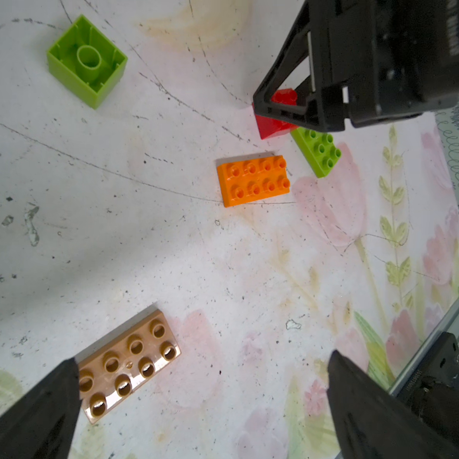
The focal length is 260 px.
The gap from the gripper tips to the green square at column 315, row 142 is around 227 millimetres.
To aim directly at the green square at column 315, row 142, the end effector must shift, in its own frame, up.
